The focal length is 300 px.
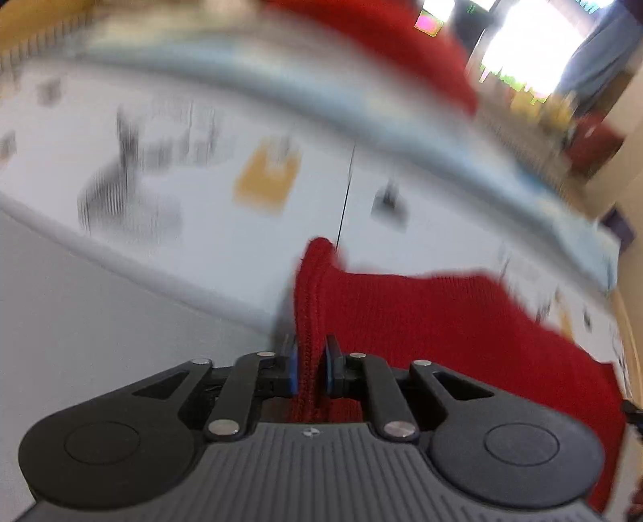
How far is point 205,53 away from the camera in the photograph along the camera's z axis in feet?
1.488

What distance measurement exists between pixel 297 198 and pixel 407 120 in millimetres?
416

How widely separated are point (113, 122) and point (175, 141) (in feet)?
0.363

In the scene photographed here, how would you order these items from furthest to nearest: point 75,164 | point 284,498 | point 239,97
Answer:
point 239,97, point 75,164, point 284,498

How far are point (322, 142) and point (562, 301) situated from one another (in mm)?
609

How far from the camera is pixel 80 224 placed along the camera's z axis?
8.90 inches

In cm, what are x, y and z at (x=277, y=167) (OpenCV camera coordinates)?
(-4.7, -12.9, 36.5)

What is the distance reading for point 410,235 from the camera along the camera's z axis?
0.393 m

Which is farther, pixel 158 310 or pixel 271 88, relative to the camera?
pixel 271 88

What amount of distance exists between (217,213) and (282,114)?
255 millimetres

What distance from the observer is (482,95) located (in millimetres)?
941

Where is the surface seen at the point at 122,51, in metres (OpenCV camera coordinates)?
(-0.397, -0.448, 0.395)

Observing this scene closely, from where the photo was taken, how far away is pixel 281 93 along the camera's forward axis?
0.475m

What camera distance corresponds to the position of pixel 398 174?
1.550 ft

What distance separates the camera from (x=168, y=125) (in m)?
0.340

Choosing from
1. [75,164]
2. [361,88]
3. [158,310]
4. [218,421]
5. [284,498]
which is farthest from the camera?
[361,88]

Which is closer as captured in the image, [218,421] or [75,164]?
[218,421]

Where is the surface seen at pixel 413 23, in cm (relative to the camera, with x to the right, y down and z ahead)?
(21.8, -53.8, 46.3)

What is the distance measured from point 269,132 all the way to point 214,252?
0.757 ft

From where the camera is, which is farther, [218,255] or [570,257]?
[570,257]

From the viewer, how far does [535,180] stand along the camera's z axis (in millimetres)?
822

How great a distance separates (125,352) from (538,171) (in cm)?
154.6

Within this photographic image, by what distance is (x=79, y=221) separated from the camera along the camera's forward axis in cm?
22.7
